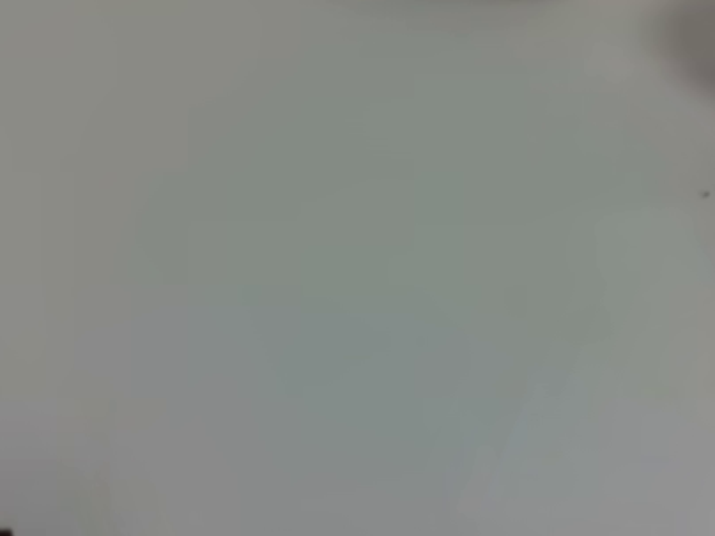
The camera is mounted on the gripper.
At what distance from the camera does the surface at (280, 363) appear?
43 cm
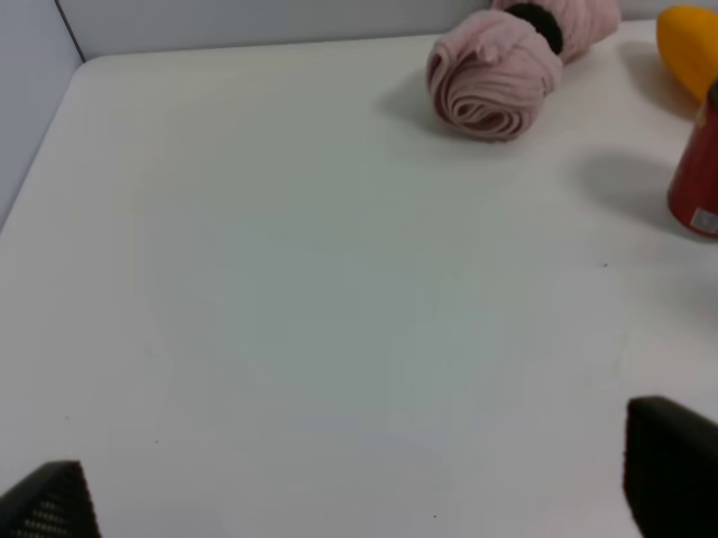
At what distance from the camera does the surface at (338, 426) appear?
41 cm
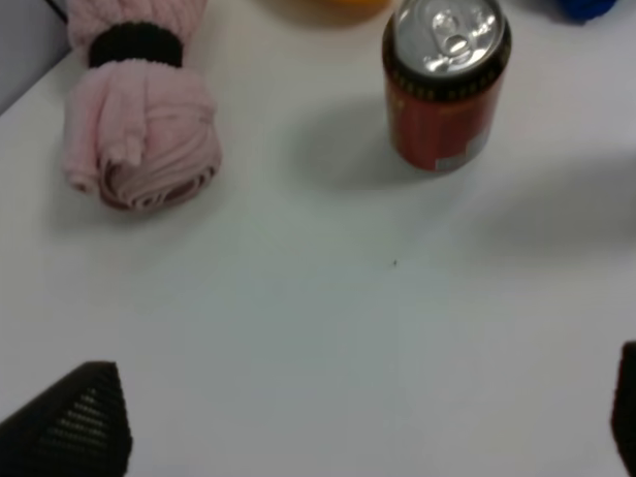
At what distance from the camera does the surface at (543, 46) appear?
43 cm
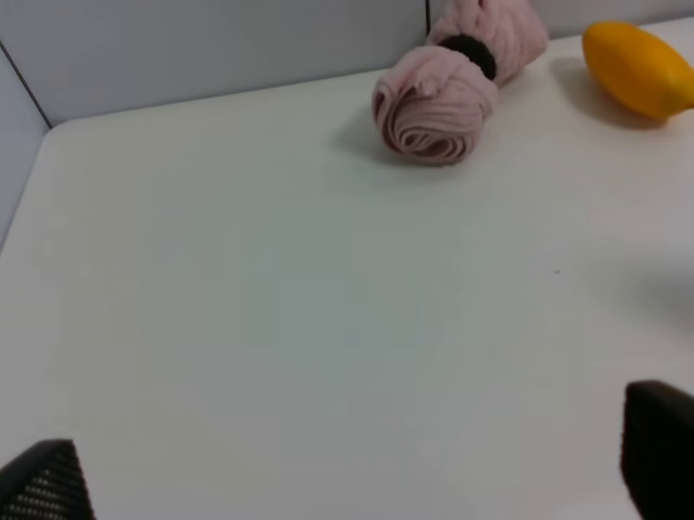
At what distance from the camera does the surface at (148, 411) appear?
45 cm
